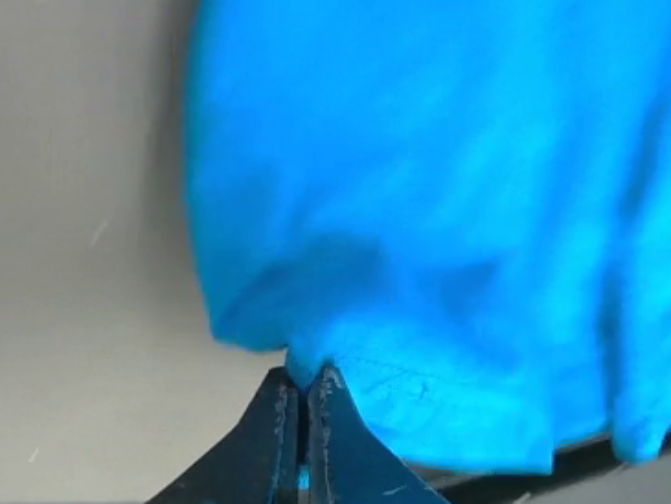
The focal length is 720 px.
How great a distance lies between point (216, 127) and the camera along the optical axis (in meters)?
0.159

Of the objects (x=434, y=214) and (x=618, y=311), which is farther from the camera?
(x=618, y=311)

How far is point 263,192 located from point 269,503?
101 millimetres

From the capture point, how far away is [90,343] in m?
0.170

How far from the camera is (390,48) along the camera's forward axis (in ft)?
0.567

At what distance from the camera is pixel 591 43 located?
20.1cm

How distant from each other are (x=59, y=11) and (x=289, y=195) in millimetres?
63

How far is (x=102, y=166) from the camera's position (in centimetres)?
15.3

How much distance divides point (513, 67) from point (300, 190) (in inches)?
2.63

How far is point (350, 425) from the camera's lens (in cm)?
10.7

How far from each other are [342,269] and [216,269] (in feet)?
0.108

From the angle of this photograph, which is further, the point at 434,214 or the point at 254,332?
the point at 434,214

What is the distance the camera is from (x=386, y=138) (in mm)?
181

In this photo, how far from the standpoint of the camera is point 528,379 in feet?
0.744

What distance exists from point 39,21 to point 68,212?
40mm

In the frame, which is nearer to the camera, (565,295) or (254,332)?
(254,332)

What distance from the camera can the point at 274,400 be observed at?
0.120 meters

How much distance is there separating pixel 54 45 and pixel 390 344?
0.106 m

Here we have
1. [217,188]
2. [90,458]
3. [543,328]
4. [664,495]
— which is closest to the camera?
[217,188]

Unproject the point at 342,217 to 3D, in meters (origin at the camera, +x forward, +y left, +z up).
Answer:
(0.181, -0.002, 0.008)

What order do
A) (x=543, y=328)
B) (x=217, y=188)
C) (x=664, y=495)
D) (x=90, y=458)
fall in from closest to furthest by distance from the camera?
(x=217, y=188) → (x=90, y=458) → (x=543, y=328) → (x=664, y=495)

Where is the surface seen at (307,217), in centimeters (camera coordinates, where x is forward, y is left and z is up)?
(17.6, 0.7, 0.8)

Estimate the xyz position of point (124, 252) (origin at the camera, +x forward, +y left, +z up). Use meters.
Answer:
(0.164, 0.049, 0.000)
